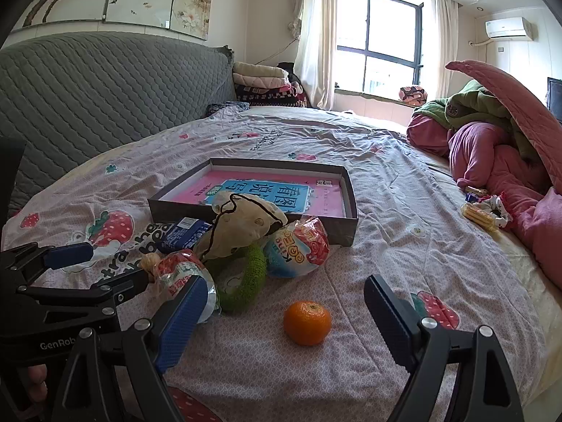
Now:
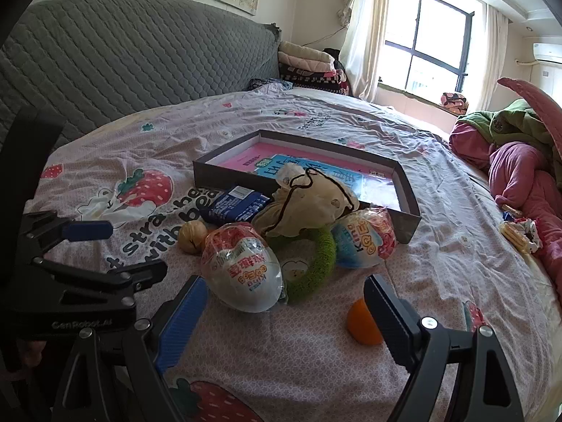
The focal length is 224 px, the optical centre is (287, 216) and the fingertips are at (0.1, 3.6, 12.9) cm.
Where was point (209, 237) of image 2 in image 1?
[156, 265]
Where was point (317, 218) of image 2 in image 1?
[246, 237]
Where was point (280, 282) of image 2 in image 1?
[214, 296]
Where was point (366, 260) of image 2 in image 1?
[298, 268]
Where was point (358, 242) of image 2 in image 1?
[285, 253]
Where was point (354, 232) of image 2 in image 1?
[281, 244]
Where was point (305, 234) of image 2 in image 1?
[239, 252]
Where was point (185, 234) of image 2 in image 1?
[143, 266]
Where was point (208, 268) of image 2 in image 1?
[157, 291]
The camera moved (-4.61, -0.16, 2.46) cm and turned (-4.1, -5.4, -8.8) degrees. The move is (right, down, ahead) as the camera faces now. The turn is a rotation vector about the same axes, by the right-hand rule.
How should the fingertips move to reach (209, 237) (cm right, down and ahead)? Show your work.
In image 1: (156, 265)
Lens distortion: too large to triangulate
Depth ≈ 15.7 cm
Right of the camera ≈ -5.7 cm
Down from the camera ≈ 1.5 cm
Offset = (right, down, depth) - fingertips = (-5.7, 1.5, 15.7) - (0.1, 3.6, 12.9) = (-5.8, -2.1, 2.8) cm
Is that point where the fingertips would close? no
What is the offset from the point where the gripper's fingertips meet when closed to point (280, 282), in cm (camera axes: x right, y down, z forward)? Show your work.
In image 1: (214, 296)
Lens distortion: too large to triangulate
Depth ≈ 14.6 cm
Right of the camera = (x - centre x) · depth / focal length = (280 - 287) · 14.6 / 224 = -0.5 cm
Down from the camera = (y - centre y) · depth / focal length = (282 - 216) · 14.6 / 224 = 4.3 cm
Offset = (right, down, depth) - fingertips = (-0.5, 4.3, 14.6) - (0.1, 3.6, 12.9) = (-0.6, 0.7, 1.7) cm
Is that point where the fingertips would close? maybe
